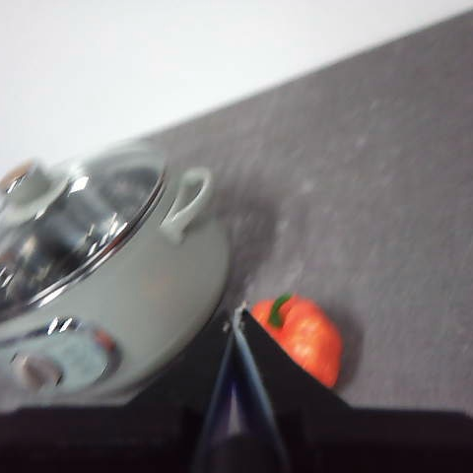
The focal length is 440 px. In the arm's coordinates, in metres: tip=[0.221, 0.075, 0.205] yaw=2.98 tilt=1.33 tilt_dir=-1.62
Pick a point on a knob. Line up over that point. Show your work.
Knob: at (36, 371)
Where the gripper would land: below the picture
Gap right in the picture ≈ -0.216 m
Gap up in the picture ≈ 0.122 m
Picture right, in the arm's axes = (cos(yaw), sin(yaw)) = (cos(2.98), sin(2.98)) = (-0.987, 0.161)
Picture up, in the arm's axes = (-sin(yaw), cos(yaw)) = (-0.161, -0.987)
Move = gap right * picture right + gap up * picture up = -0.216 * (-0.987, 0.161) + 0.122 * (-0.161, -0.987) = (0.194, -0.155) m
Target = tip + move = (0.221, 0.075) + (0.194, -0.155) = (0.415, -0.080) m
Length of the move = sqrt(0.194^2 + (-0.155)^2) = 0.248 m
Lined up before the move (within 0.02 m)? 0.248 >= 0.02, so no
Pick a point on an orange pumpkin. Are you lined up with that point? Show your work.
Orange pumpkin: at (298, 324)
Where the gripper would land: below the picture
Gap right in the picture ≈ -0.014 m
Gap up in the picture ≈ 0.122 m
Picture right, in the arm's axes = (cos(yaw), sin(yaw)) = (cos(2.98), sin(2.98)) = (-0.987, 0.161)
Picture up, in the arm's axes = (-sin(yaw), cos(yaw)) = (-0.161, -0.987)
Move = gap right * picture right + gap up * picture up = -0.014 * (-0.987, 0.161) + 0.122 * (-0.161, -0.987) = (-0.006, -0.123) m
Target = tip + move = (0.221, 0.075) + (-0.006, -0.123) = (0.215, -0.048) m
Length of the move = sqrt((-0.006)^2 + (-0.123)^2) = 0.123 m
Lined up (within 0.02 m)? 0.123 >= 0.02, so no
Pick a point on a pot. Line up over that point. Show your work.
Pot: at (94, 275)
Where the gripper would land: below the picture
Gap right in the picture ≈ -0.142 m
Gap up in the picture ≈ 0.153 m
Picture right, in the arm's axes = (cos(yaw), sin(yaw)) = (cos(2.98), sin(2.98)) = (-0.987, 0.161)
Picture up, in the arm's axes = (-sin(yaw), cos(yaw)) = (-0.161, -0.987)
Move = gap right * picture right + gap up * picture up = -0.142 * (-0.987, 0.161) + 0.153 * (-0.161, -0.987) = (0.116, -0.174) m
Target = tip + move = (0.221, 0.075) + (0.116, -0.174) = (0.337, -0.099) m
Length of the move = sqrt(0.116^2 + (-0.174)^2) = 0.209 m
Lined up before the move (within 0.02 m)? 0.209 >= 0.02, so no
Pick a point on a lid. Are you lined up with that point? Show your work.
Lid: at (31, 263)
Where the gripper would land: below the picture
Gap right in the picture ≈ -0.292 m
Gap up in the picture ≈ 0.284 m
Picture right, in the arm's axes = (cos(yaw), sin(yaw)) = (cos(2.98), sin(2.98)) = (-0.987, 0.161)
Picture up, in the arm's axes = (-sin(yaw), cos(yaw)) = (-0.161, -0.987)
Move = gap right * picture right + gap up * picture up = -0.292 * (-0.987, 0.161) + 0.284 * (-0.161, -0.987) = (0.242, -0.327) m
Target = tip + move = (0.221, 0.075) + (0.242, -0.327) = (0.463, -0.252) m
Length of the move = sqrt(0.242^2 + (-0.327)^2) = 0.407 m
Lined up (within 0.02 m)? 0.407 >= 0.02, so no
